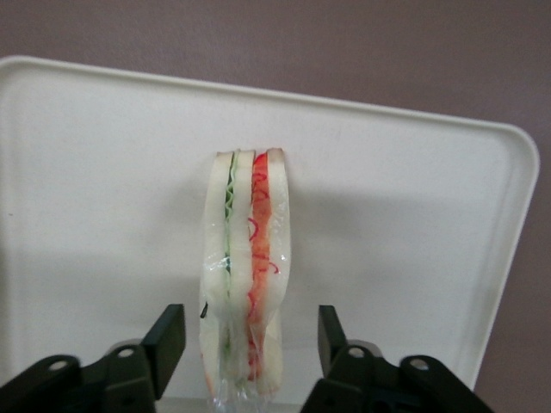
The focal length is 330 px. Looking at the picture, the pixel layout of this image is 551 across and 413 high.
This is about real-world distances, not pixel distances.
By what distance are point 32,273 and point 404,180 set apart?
0.27 meters

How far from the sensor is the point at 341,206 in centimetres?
23.9

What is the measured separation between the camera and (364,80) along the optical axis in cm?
22.0

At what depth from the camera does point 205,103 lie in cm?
21.9

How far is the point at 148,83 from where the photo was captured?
21.4cm

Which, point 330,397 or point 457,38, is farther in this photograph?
point 457,38

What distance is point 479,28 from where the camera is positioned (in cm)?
21.8

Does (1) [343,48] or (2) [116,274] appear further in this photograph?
(2) [116,274]

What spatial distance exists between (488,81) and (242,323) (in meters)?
0.23

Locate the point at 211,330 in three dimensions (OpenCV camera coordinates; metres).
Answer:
(-0.036, 0.065, 0.181)

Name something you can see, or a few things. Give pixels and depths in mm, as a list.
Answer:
- sandwich [246, 267]: 172 mm
- cream tray [94, 171]: 225 mm

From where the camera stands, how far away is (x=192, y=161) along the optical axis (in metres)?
0.23

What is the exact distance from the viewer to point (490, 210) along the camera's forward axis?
0.25m

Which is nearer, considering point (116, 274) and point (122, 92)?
point (122, 92)

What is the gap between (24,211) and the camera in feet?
0.75

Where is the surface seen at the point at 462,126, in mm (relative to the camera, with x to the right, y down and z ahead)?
(129, -59, 231)

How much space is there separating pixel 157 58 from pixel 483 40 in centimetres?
21.4

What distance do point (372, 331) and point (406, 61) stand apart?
0.20m
